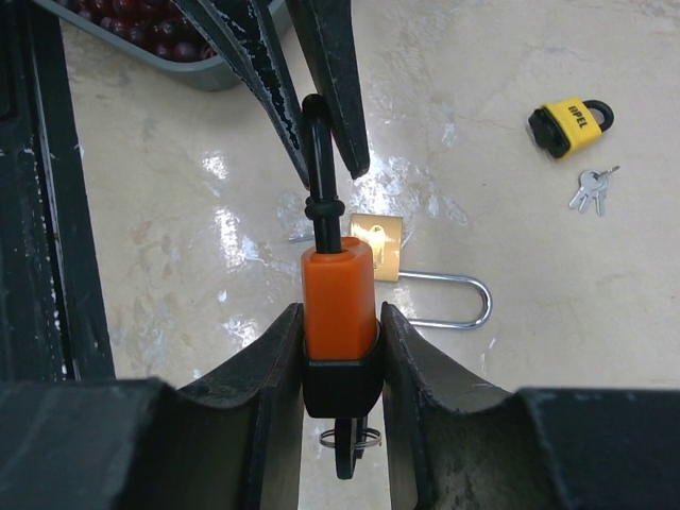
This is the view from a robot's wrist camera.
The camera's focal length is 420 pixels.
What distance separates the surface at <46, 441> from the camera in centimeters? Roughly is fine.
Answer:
3 cm
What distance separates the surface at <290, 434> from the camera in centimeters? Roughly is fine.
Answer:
8 cm
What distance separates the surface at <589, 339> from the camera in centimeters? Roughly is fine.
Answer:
35 cm
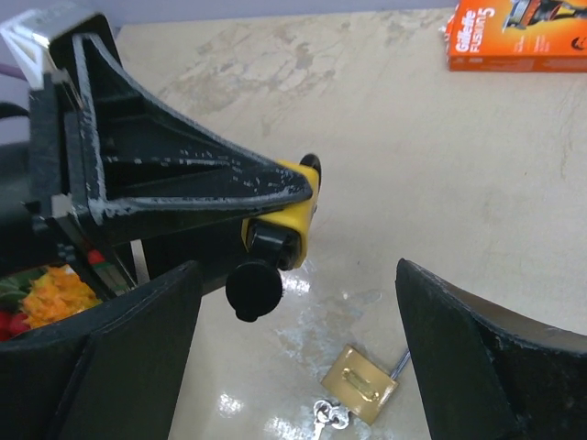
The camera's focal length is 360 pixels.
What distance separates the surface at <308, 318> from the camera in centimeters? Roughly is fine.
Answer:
37 cm
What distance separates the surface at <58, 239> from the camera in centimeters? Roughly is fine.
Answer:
13 cm
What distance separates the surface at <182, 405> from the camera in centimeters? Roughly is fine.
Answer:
39 cm
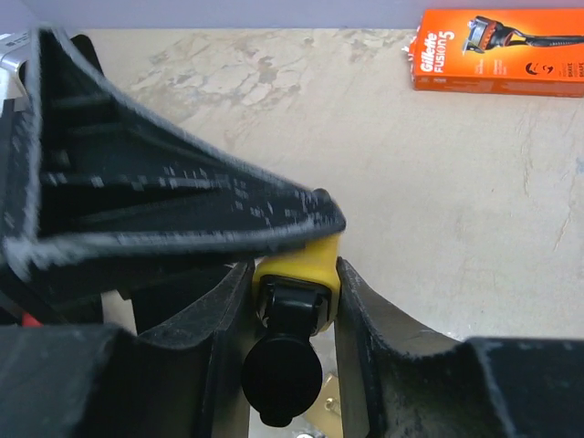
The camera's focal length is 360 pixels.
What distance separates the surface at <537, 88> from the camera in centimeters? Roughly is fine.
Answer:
38 cm
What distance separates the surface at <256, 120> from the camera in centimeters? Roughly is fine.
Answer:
45 cm
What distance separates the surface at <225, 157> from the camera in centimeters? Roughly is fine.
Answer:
12 cm
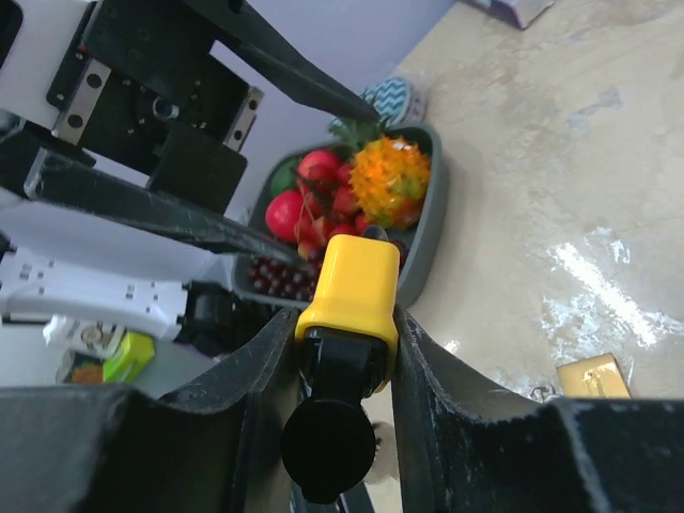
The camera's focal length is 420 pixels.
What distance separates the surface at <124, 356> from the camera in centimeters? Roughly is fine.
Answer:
83 cm
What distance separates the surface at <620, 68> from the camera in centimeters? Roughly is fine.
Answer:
44 cm
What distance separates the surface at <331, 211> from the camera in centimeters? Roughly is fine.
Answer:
56 cm
